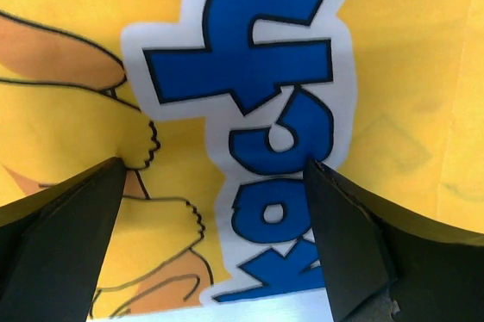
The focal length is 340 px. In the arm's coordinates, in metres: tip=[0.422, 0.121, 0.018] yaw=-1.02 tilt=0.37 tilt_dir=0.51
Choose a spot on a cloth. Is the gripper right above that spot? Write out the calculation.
Cloth: pixel (216, 52)
Going straight down, the gripper lands at: (213, 165)
Gap right in the picture ≈ 0.002 m
Gap up in the picture ≈ 0.051 m
Picture right, in the arm's axes = (cos(yaw), sin(yaw)) = (cos(-1.02), sin(-1.02)) = (0.523, -0.852)
Picture up, in the arm's axes = (-sin(yaw), cos(yaw)) = (0.852, 0.523)
Move = gap right × picture right + gap up × picture up = 0.002 × (0.523, -0.852) + 0.051 × (0.852, 0.523) = (0.044, 0.025) m
Goal = tip + move = (0.422, 0.121) + (0.044, 0.025) = (0.466, 0.146) m
Length of the move = √(0.044² + 0.025²) = 0.051 m
Lined up (within 0.02 m)? 0.051 ≥ 0.02, so no
